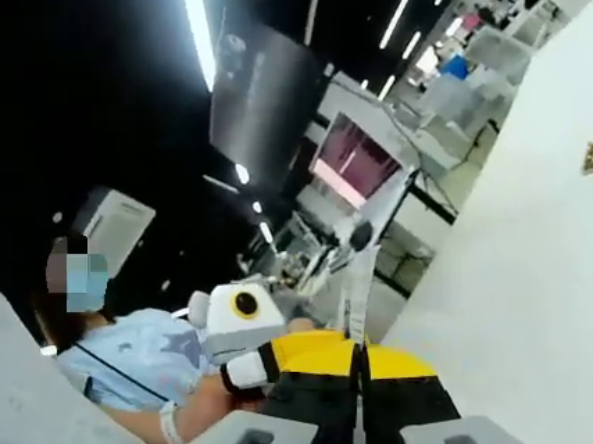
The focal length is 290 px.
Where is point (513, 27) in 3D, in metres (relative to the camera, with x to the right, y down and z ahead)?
(1.748, -1.686, 1.568)

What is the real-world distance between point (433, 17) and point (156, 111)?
5.36 m

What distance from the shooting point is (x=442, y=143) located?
306.8cm

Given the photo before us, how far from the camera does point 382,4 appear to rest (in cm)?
378.3

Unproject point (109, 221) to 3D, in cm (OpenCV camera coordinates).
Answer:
(-161.8, 1.3, 214.3)

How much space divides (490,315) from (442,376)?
0.10m

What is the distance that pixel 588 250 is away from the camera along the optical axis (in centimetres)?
17.7

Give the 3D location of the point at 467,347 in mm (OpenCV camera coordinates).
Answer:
(194, 154, 282)

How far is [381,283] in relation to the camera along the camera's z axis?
1831 mm

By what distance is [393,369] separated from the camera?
8.7cm

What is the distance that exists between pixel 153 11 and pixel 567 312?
2512 millimetres

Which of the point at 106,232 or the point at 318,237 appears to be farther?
the point at 106,232

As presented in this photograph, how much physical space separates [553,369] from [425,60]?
5.65m

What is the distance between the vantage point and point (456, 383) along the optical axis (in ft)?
0.84

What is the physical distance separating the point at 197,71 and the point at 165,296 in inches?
134.84

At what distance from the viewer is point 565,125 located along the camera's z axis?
315mm

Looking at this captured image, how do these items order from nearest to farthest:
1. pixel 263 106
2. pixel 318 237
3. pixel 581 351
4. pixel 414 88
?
1. pixel 581 351
2. pixel 263 106
3. pixel 318 237
4. pixel 414 88

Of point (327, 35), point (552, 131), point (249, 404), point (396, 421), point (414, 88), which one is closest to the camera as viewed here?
point (396, 421)

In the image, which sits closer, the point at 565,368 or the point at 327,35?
the point at 565,368

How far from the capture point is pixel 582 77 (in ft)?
1.00

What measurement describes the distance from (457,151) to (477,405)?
3.36 m

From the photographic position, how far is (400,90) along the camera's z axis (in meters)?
4.76

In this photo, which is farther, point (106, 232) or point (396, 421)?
point (106, 232)
